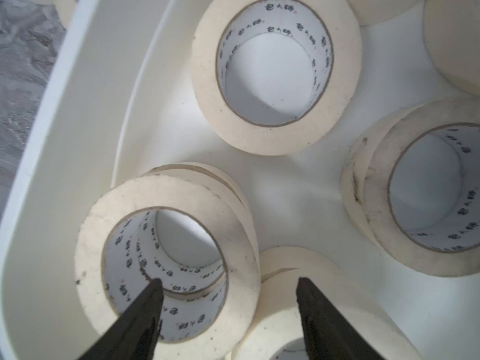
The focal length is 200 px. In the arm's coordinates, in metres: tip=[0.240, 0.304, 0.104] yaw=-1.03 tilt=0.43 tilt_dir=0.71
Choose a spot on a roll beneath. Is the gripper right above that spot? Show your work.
Roll beneath: at (212, 294)
Where the gripper would land: (236, 265)
Offset right in the image ≈ -0.020 m
Offset up in the image ≈ -0.033 m
Image right, in the arm's axes = (cos(yaw), sin(yaw)) = (cos(-1.03), sin(-1.03)) = (0.515, -0.857)
Image up, in the arm's axes = (-sin(yaw), cos(yaw)) = (0.857, 0.515)
Move = offset right × image right + offset up × image up = -0.020 × (0.515, -0.857) + (-0.033) × (0.857, 0.515) = (-0.039, 0.000) m
Goal = tip + move = (0.240, 0.304) + (-0.039, 0.000) = (0.201, 0.304) m
Length of the move = √((-0.039)² + 0.000²) = 0.039 m
Lined up (within 0.02 m)? 0.039 ≥ 0.02, so no
